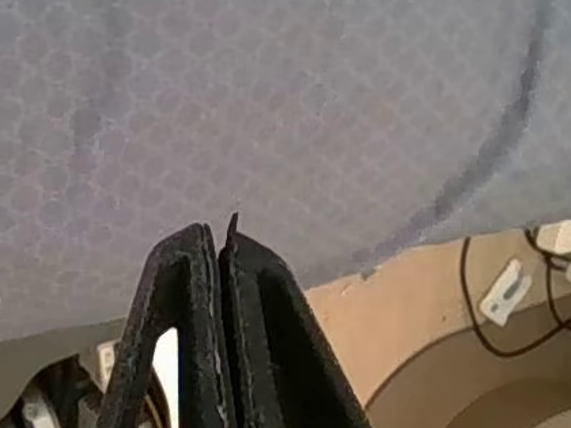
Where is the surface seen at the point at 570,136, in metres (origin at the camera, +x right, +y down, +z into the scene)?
(0.089, -0.024, 0.304)

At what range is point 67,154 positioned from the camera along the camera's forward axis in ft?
0.634

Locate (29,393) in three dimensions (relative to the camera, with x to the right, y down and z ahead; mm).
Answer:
(-203, 142, 670)

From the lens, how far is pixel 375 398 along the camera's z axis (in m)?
1.263

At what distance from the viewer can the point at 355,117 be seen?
244mm

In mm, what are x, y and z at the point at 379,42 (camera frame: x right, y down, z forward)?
(22, -43, 233)

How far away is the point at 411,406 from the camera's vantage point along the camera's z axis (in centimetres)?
131.1

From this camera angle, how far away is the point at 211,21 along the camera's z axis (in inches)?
7.81

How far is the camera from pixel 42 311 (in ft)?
0.748

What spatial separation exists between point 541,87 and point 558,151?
1.33 inches

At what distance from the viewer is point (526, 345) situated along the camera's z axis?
1.420 m

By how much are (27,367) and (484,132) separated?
43.5 cm

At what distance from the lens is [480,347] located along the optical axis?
135.5cm

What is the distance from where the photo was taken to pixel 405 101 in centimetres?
25.1
